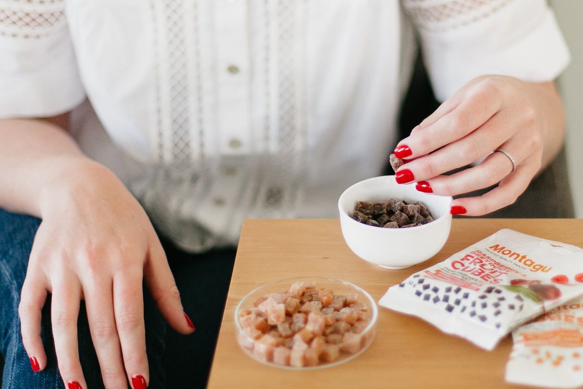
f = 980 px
Question: How far is the snack packet @ 500,284 to the white bowl @ 393,238? Reply in plain English.
Answer: In the real scene, the snack packet @ 500,284 and the white bowl @ 393,238 are separated by 75 mm, point to point.

Question: camera to the white bowl distance pls
Reply in plain English.
Answer: Seen from the camera, the white bowl lies at a depth of 647 mm.

Question: How much more distant from the viewpoint is point 12,70 than the snack packet @ 500,284? Reply in plain English.
Answer: In this image, point 12,70 is behind the snack packet @ 500,284 by roughly 206 mm.

Question: What's the camera depth reading for point 109,144? Reply in plain English.
Answer: The camera is separated from point 109,144 by 939 mm.

